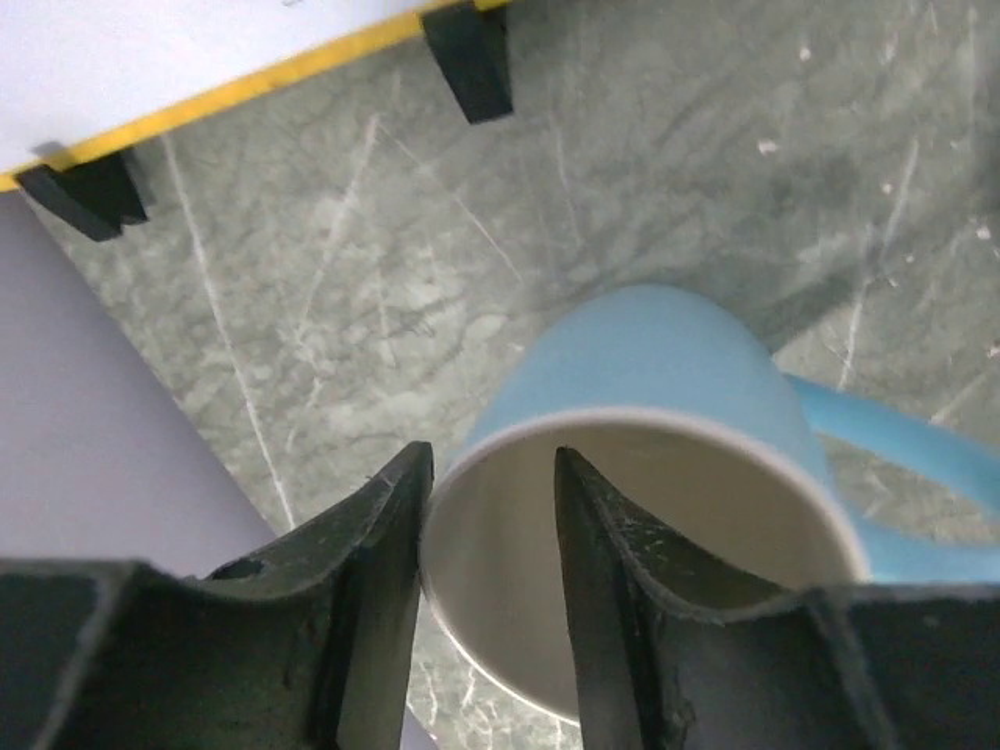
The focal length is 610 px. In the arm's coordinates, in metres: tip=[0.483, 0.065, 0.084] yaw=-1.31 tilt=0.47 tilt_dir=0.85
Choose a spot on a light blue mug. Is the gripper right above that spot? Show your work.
Light blue mug: pixel (650, 382)
Going straight down, the gripper lands at: (503, 456)
Gap right in the picture ≈ 0.033 m
Gap up in the picture ≈ 0.034 m
Picture right, in the arm's axes = (cos(yaw), sin(yaw)) = (cos(-1.31), sin(-1.31)) = (0.258, -0.966)
Picture up, in the arm's axes = (-sin(yaw), cos(yaw)) = (0.966, 0.258)
Move = gap right × picture right + gap up × picture up = 0.033 × (0.258, -0.966) + 0.034 × (0.966, 0.258) = (0.041, -0.023) m
Goal = tip + move = (0.483, 0.065) + (0.041, -0.023) = (0.524, 0.042) m
Length of the move = √(0.041² + (-0.023)²) = 0.047 m
Lined up (within 0.02 m)? 0.047 ≥ 0.02, so no
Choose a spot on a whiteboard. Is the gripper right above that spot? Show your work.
Whiteboard: pixel (88, 66)
Going straight down, the gripper lands at: (503, 456)
Gap right in the picture ≈ -0.128 m
Gap up in the picture ≈ 0.086 m
Picture right, in the arm's axes = (cos(yaw), sin(yaw)) = (cos(-1.31), sin(-1.31)) = (0.258, -0.966)
Picture up, in the arm's axes = (-sin(yaw), cos(yaw)) = (0.966, 0.258)
Move = gap right × picture right + gap up × picture up = -0.128 × (0.258, -0.966) + 0.086 × (0.966, 0.258) = (0.050, 0.146) m
Goal = tip + move = (0.483, 0.065) + (0.050, 0.146) = (0.533, 0.211) m
Length of the move = √(0.050² + 0.146²) = 0.154 m
Lined up (within 0.02 m)? 0.154 ≥ 0.02, so no
